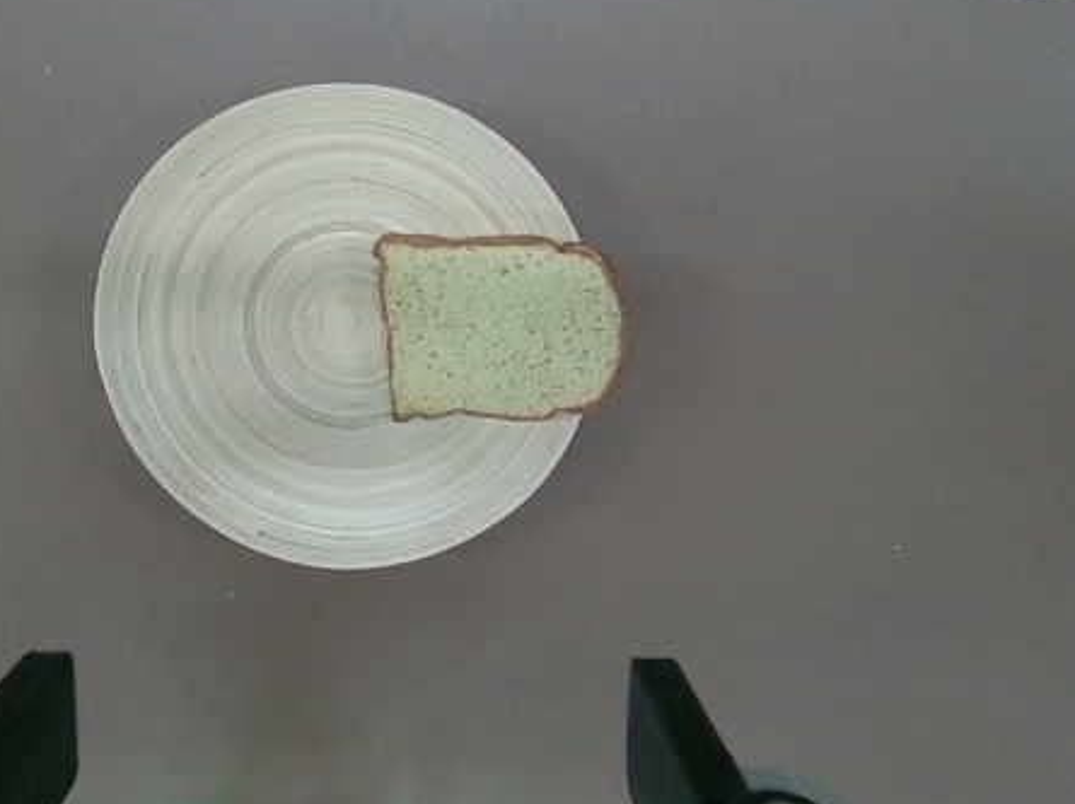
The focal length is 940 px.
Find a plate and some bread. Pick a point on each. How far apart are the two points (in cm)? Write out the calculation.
Plate: at (240, 298), depth ~ 57.5 cm
Bread: at (501, 322), depth ~ 54.6 cm
Gap across the image ~ 15.8 cm
Depth gap = 57.5 - 54.6 = 2.9 cm
Total distance = sqrt(gap across the image**2 + depth gap**2) = sqrt(15.8**2 + 2.9**2) = 16.1 cm
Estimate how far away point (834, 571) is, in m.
0.643
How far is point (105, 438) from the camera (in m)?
0.613
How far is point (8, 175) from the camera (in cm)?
56.5
